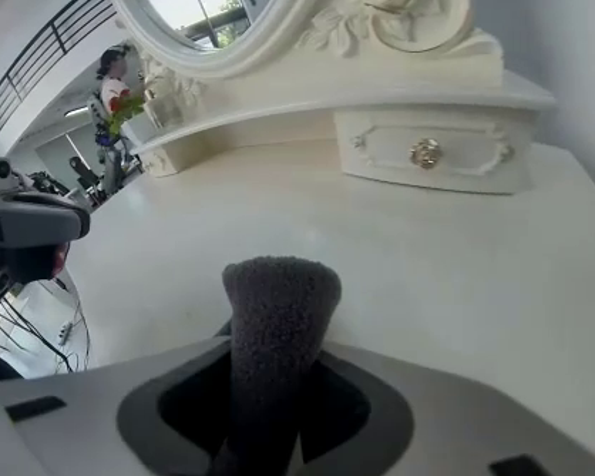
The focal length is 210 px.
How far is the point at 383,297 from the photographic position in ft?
0.425

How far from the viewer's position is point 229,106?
1.194 feet

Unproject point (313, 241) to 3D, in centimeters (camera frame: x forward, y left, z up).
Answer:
(17.8, -1.4, -0.3)

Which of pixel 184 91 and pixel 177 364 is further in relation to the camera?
pixel 184 91

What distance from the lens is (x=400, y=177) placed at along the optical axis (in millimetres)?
191

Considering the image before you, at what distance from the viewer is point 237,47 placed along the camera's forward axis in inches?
10.14

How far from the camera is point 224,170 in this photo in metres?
0.351

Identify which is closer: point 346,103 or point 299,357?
point 299,357

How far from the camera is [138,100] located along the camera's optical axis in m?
0.372

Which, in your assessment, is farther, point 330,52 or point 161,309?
point 330,52

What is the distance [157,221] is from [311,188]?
0.238 meters

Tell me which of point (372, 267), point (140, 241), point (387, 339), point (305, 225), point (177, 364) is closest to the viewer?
point (177, 364)

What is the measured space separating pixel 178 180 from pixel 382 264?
16.25 inches

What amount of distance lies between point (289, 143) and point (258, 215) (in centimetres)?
19.4

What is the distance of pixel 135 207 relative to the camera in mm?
363

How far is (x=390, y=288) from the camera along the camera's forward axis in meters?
0.132

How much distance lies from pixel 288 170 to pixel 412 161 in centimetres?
15.9

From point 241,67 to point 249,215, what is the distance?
263mm

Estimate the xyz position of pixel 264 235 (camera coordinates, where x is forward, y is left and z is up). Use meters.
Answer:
(0.199, 0.031, 0.002)

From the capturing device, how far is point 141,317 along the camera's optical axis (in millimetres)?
158

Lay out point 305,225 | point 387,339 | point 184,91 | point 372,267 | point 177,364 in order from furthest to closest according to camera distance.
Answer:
point 184,91 → point 305,225 → point 372,267 → point 387,339 → point 177,364

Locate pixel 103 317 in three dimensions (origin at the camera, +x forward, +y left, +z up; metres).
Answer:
(0.166, 0.203, -0.088)

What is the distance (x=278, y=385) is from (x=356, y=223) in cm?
14.3
